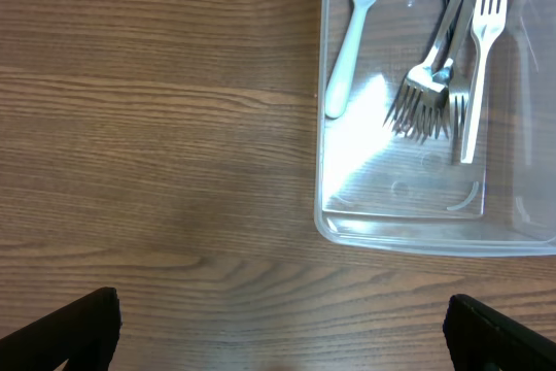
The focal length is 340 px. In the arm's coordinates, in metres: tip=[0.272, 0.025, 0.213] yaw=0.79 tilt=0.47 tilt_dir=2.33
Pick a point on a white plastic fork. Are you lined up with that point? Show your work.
White plastic fork: at (485, 27)
Going straight down, the gripper lands at: (280, 226)
Error right in the image ≈ 0.188 m
Error up in the image ≈ 0.184 m
Image right, in the arm's axes = (cos(yaw), sin(yaw)) = (cos(0.79), sin(0.79)) = (0.704, 0.710)
Image up, in the arm's axes = (-sin(yaw), cos(yaw)) = (-0.710, 0.704)
Move = error right × image right + error up × image up = 0.188 × (0.704, 0.710) + 0.184 × (-0.710, 0.704) = (0.002, 0.263) m
Target = tip + move = (0.272, 0.025) + (0.002, 0.263) = (0.274, 0.288) m
Distance to move = √(0.002² + 0.263²) = 0.263 m
Lined up (within 0.02 m)? 0.263 ≥ 0.02, so no
